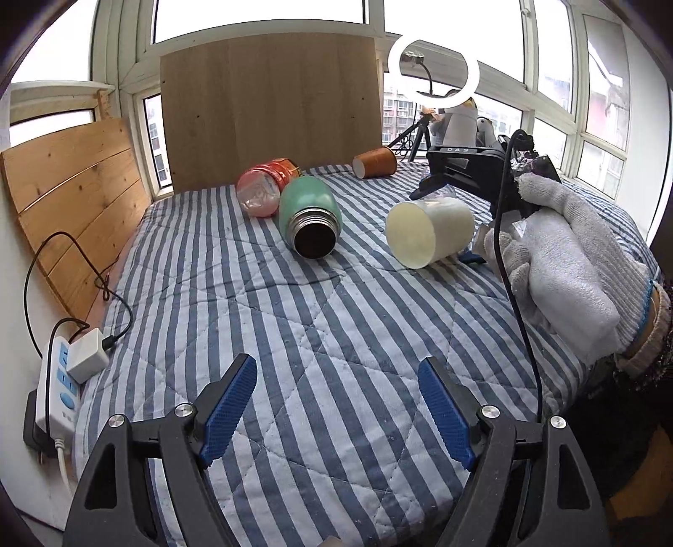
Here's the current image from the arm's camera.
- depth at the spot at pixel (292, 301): 25.0 cm
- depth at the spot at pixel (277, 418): 16.1 cm
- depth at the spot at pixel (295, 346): 20.9 cm
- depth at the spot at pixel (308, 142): 57.2 cm
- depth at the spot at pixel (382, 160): 52.4 cm
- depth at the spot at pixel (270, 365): 19.4 cm
